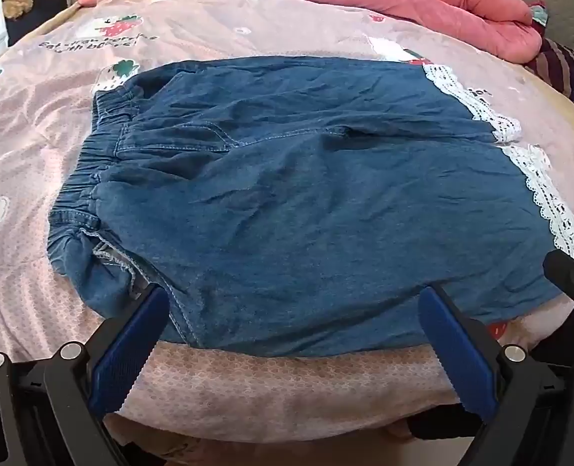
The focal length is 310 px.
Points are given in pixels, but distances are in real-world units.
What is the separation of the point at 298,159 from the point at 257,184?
0.133ft

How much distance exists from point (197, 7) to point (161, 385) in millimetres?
660

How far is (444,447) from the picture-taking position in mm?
499

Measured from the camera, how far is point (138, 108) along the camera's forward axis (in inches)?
10.22

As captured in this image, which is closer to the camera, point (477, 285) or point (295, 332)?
point (295, 332)

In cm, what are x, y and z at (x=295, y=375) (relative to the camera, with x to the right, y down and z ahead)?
(0.5, 9.0, 17.7)

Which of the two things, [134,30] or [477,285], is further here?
[134,30]

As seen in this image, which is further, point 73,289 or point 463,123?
point 463,123

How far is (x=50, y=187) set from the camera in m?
0.201

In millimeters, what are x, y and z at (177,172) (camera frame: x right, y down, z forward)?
(-81, -43, 214)

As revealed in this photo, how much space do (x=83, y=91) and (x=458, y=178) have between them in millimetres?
438

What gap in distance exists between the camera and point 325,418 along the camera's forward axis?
0.193 m

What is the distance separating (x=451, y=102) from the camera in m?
0.356

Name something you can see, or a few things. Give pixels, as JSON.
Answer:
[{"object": "pink strawberry-print bedcover", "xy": [18, 166]}]

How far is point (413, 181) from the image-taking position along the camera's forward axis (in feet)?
0.824

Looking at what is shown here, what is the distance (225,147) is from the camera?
0.238m

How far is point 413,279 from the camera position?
0.195 meters

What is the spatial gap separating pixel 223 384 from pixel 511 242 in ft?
0.869
